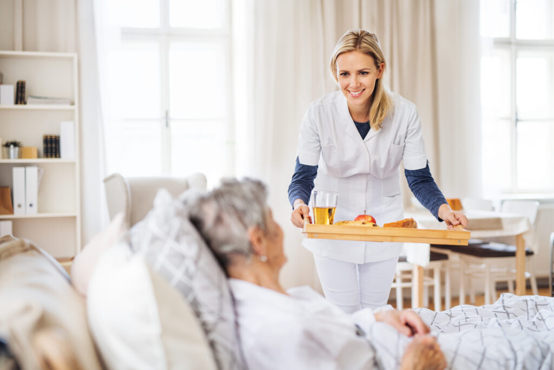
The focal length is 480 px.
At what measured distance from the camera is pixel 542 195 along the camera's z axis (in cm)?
445

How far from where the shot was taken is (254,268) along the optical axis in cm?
116

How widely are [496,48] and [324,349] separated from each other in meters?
4.24

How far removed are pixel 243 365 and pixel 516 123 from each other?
4.33 m

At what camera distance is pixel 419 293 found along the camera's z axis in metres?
3.19

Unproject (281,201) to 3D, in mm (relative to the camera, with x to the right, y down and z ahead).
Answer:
(33, 134, 3982)

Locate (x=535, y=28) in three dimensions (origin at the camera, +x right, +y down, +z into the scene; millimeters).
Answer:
(2443, -1475, 4566)

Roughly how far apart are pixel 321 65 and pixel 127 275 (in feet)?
11.0

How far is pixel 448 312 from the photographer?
66.7 inches

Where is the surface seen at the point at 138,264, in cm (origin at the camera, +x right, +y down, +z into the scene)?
(-25, 14, 87)

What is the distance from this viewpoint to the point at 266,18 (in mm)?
3934

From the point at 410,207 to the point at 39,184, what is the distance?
2.94 metres

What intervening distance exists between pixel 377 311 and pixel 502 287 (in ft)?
10.9

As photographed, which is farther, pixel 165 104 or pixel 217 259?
pixel 165 104

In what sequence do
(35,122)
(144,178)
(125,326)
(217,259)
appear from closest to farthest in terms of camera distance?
1. (125,326)
2. (217,259)
3. (144,178)
4. (35,122)

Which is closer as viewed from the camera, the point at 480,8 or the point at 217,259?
the point at 217,259

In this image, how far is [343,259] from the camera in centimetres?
192

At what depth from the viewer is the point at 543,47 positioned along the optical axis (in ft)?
15.0

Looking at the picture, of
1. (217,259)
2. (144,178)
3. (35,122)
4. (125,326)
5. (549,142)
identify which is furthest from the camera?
(549,142)

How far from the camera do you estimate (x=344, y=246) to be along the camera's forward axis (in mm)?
1923

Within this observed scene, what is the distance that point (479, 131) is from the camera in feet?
13.8

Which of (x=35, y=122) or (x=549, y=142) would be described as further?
(x=549, y=142)

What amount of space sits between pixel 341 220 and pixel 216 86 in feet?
8.00
